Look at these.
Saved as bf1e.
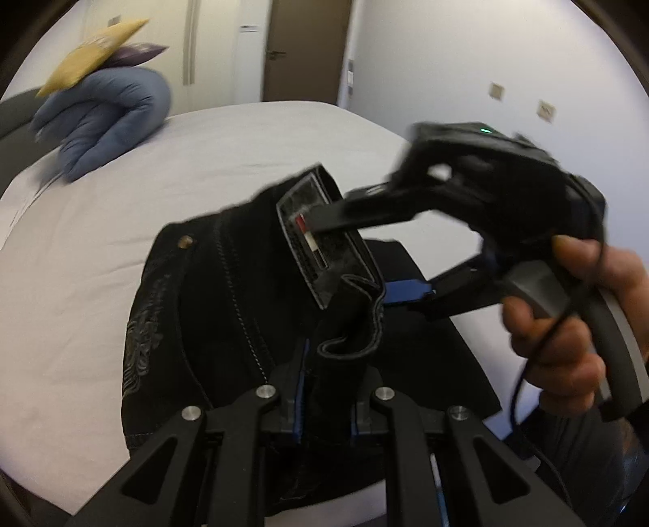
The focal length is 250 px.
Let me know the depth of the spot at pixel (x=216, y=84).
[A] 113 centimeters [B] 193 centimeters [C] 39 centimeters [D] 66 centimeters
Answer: [B] 193 centimeters
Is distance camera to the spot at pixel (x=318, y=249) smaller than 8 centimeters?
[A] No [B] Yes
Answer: [A] No
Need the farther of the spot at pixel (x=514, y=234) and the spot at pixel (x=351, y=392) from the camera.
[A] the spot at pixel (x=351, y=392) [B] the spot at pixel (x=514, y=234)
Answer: [B] the spot at pixel (x=514, y=234)
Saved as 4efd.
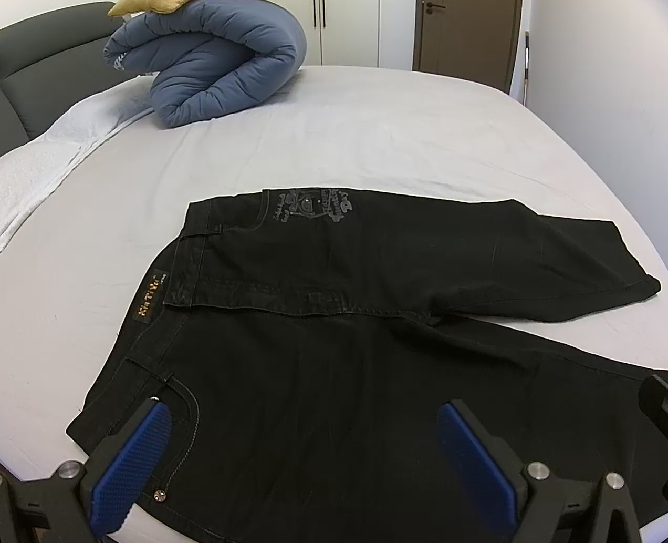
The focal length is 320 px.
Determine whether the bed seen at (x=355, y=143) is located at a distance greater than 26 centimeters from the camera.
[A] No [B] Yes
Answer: [B] Yes
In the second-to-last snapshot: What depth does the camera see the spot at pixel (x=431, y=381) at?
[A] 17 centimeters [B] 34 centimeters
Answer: [A] 17 centimeters
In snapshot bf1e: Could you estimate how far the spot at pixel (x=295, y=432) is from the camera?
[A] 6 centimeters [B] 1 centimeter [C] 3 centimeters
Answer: [A] 6 centimeters
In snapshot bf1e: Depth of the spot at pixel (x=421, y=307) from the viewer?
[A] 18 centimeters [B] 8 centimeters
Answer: [A] 18 centimeters
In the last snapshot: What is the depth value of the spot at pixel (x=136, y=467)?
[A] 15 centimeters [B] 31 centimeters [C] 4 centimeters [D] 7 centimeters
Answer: [D] 7 centimeters
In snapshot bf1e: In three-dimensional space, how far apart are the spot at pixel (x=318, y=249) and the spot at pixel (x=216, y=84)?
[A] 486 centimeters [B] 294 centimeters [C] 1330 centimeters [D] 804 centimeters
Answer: [B] 294 centimeters
